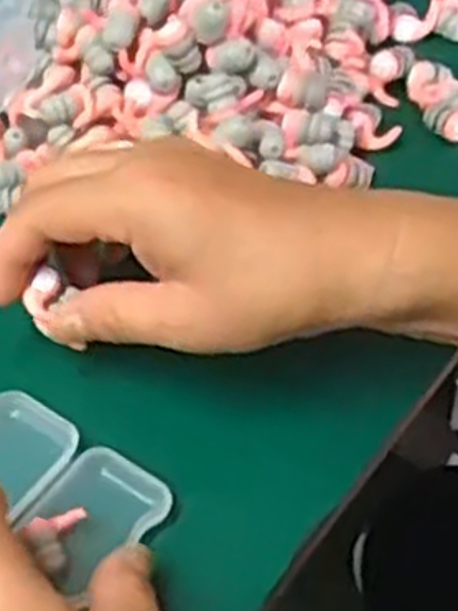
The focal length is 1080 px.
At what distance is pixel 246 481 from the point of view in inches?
14.76

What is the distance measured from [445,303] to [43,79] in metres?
0.200

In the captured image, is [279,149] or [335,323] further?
[279,149]

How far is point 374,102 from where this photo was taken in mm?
498

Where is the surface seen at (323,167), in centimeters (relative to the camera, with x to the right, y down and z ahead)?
(3.7, -5.4, 45.1)

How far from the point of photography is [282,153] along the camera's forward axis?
44.5 centimetres

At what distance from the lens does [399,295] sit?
34.1cm

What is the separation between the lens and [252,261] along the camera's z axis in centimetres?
33.6

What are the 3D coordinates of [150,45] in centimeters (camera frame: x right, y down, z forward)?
(-3.2, -10.3, 44.7)

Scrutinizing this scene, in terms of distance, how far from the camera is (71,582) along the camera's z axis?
336 millimetres

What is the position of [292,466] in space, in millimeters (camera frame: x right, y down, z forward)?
(22, 57, 382)

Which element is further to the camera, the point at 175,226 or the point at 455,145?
the point at 455,145

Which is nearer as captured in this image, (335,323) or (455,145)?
(335,323)

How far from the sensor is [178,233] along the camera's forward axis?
1.111 ft

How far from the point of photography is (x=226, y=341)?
34.5cm

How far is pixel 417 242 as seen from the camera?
0.343m

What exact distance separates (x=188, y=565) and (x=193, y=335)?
0.075m

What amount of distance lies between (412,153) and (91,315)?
7.34 inches

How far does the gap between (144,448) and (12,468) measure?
0.046 metres

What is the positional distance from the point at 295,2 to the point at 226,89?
7.1 centimetres
